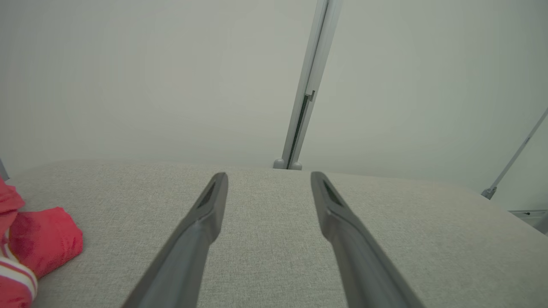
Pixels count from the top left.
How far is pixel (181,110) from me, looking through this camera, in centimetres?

About 67 centimetres.

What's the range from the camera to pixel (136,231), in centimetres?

It's about 25 centimetres away.

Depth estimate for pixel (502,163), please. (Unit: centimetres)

I'd estimate 95 centimetres.

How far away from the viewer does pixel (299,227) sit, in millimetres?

I'd say 304 millimetres.

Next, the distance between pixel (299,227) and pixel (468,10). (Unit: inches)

It's about 34 inches.

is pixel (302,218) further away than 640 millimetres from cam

No

